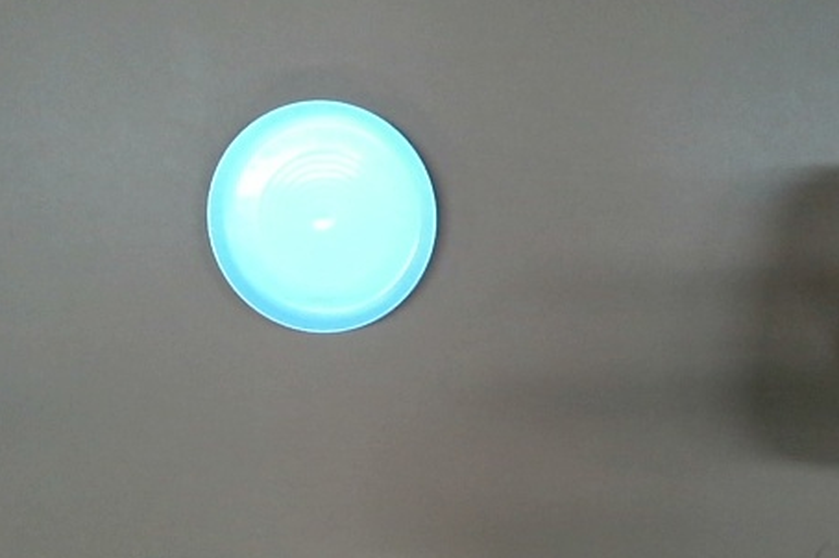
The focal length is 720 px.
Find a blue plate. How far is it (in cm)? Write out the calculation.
Position in the image: (320, 200)
Opposite edges: (321, 102), (321, 331)
Size in pixels = 331 − 102 = 229 px
Real size ≈ 18.5 cm
Depth = focal length × real size ÷ size in pixels = 720 × 18.5 ÷ 229 = 58.2 cm
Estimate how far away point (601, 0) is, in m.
0.564
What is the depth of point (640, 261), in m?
0.598
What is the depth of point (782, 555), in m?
0.642
